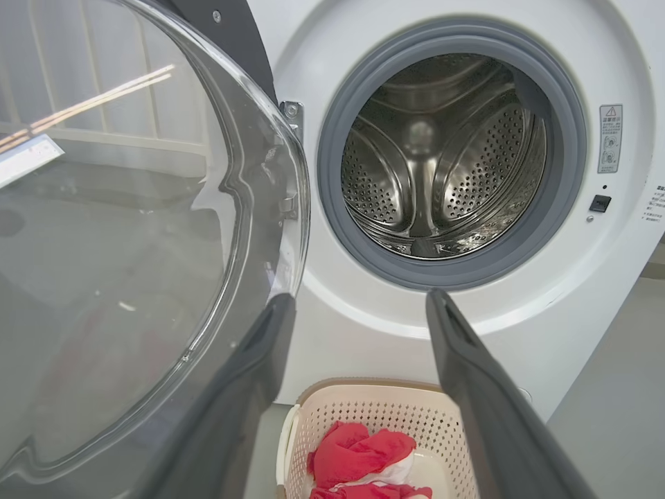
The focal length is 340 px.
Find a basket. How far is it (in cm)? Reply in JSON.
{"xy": [409, 407], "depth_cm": 54.8}
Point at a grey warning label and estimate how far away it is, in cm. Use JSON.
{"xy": [609, 111], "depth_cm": 36.8}
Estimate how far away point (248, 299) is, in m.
0.307
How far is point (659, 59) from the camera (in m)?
0.327
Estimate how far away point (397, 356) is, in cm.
52.9
